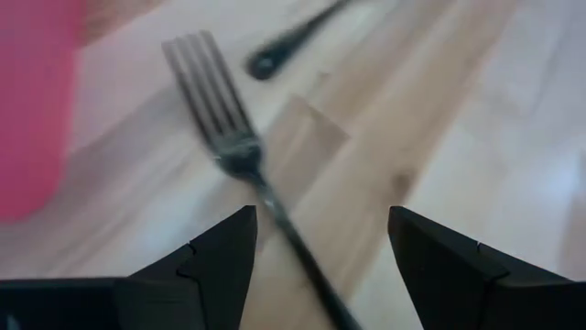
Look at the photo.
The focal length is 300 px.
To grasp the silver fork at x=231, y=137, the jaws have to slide left.
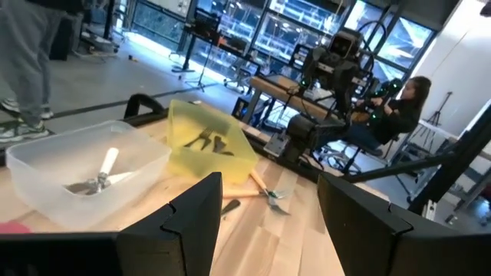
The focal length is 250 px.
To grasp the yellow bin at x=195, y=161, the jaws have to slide left.
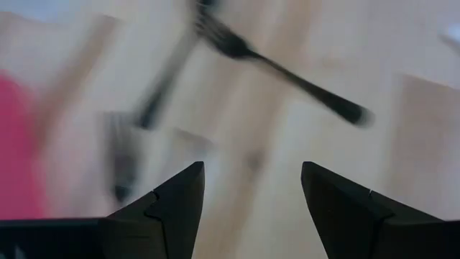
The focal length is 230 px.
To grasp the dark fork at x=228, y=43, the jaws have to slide left.
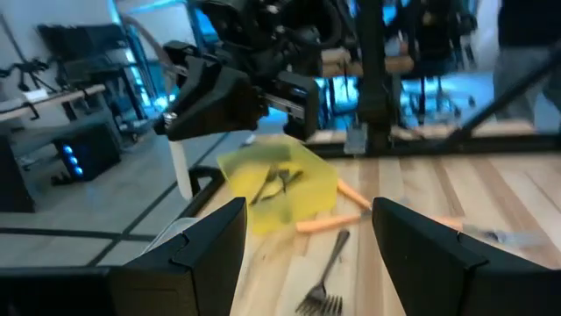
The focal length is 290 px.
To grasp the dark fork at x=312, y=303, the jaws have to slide right.
